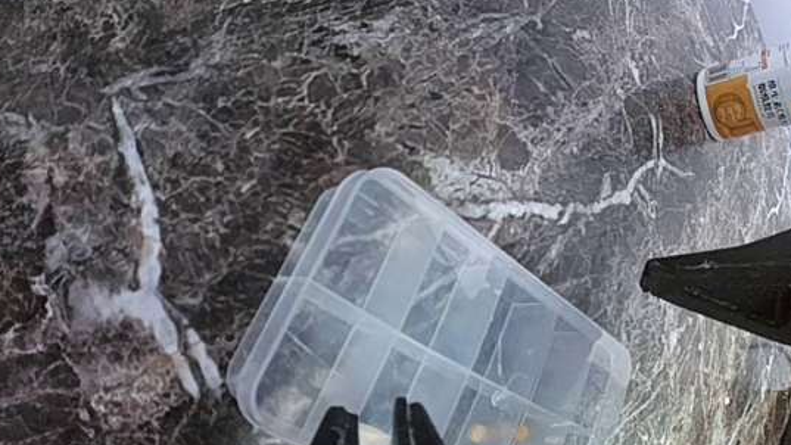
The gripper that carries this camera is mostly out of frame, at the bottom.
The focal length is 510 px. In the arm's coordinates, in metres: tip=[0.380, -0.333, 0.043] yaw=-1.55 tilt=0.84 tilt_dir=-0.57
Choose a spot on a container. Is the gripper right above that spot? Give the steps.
Container: at (787, 84)
Going straight down, the gripper lands at: (316, 399)
Error right in the image ≈ 0.257 m
Error up in the image ≈ 0.119 m
Image right, in the arm's axes = (cos(yaw), sin(yaw)) = (cos(-1.55), sin(-1.55)) = (0.021, -1.000)
Image up, in the arm's axes = (-sin(yaw), cos(yaw)) = (1.000, 0.021)
Move = error right × image right + error up × image up = 0.257 × (0.021, -1.000) + 0.119 × (1.000, 0.021) = (0.124, -0.255) m
New position = tip + move = (0.380, -0.333) + (0.124, -0.255) = (0.504, -0.588) m
Distance to move = √(0.124² + (-0.255)²) = 0.284 m
Lined up (within 0.02 m)? 0.284 ≥ 0.02, so no
